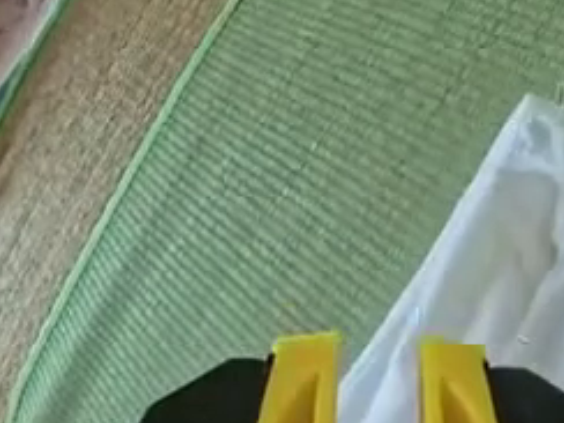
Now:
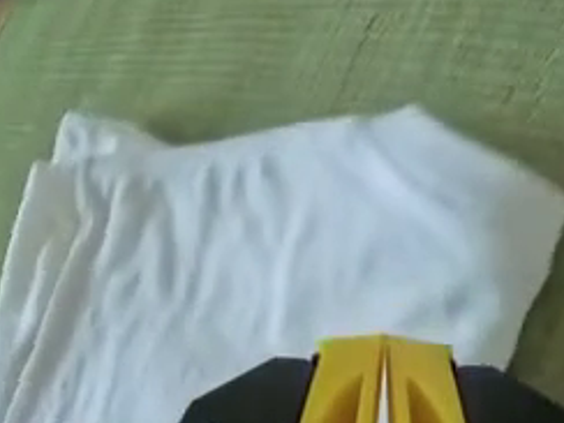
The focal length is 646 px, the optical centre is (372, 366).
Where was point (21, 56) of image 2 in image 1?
out of view
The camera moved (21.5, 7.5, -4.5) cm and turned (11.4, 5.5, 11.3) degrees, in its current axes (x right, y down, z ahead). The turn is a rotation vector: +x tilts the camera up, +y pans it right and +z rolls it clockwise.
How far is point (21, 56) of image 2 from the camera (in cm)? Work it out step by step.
Same point in image 1: out of view, so can't triangulate
Depth by eye ≈ 47.3 cm
